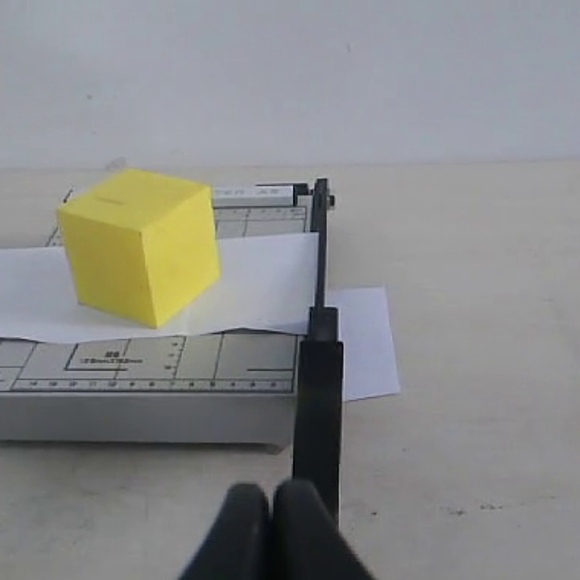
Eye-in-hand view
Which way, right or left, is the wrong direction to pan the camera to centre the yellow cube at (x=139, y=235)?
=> right
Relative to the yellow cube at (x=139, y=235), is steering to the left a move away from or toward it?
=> toward
